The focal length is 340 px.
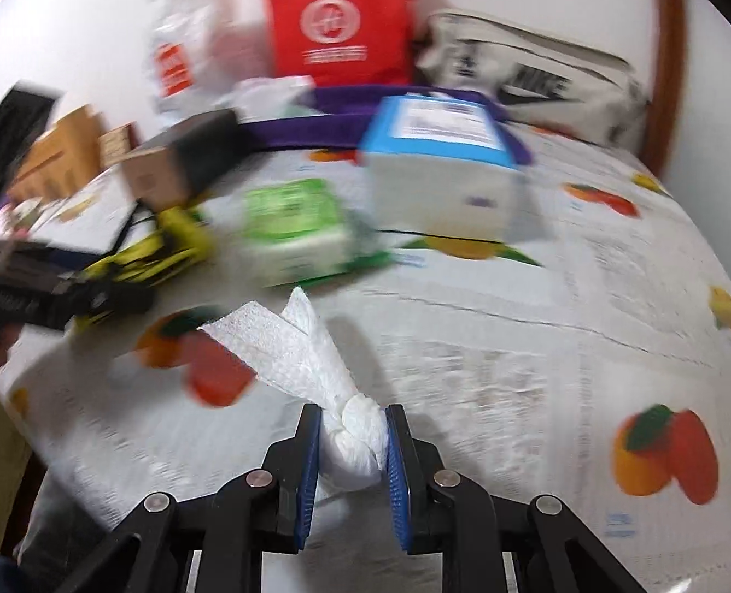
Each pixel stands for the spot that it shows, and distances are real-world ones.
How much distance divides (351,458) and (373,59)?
0.555m

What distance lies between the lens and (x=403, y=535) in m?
0.061

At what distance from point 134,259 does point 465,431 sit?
0.229 m

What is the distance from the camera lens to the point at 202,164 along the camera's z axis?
27.3cm

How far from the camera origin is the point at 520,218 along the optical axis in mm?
226

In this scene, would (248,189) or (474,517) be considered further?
(248,189)

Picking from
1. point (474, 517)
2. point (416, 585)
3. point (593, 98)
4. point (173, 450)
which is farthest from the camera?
point (593, 98)

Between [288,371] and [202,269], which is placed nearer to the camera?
[288,371]

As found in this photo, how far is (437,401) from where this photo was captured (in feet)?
0.422

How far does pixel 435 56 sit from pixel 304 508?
59.2cm

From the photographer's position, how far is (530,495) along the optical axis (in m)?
0.098

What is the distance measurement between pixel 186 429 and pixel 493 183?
0.660ft

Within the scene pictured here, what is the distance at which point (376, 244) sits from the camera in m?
0.204

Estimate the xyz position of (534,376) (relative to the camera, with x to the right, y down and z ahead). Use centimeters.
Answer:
(7.6, 3.4, 13.3)

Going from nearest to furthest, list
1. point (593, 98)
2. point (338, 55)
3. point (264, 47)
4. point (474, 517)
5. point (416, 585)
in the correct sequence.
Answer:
point (474, 517), point (416, 585), point (593, 98), point (338, 55), point (264, 47)

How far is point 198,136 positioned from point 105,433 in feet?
0.853

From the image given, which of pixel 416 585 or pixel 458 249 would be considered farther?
pixel 458 249

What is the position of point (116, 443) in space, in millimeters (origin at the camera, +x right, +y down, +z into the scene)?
(-116, 65, 114)

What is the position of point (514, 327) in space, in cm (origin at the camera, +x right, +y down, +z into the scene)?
(7.3, 1.4, 15.3)

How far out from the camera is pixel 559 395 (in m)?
0.125

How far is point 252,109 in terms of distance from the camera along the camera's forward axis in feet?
1.197

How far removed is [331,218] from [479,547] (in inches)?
6.09

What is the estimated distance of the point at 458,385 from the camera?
13.3cm
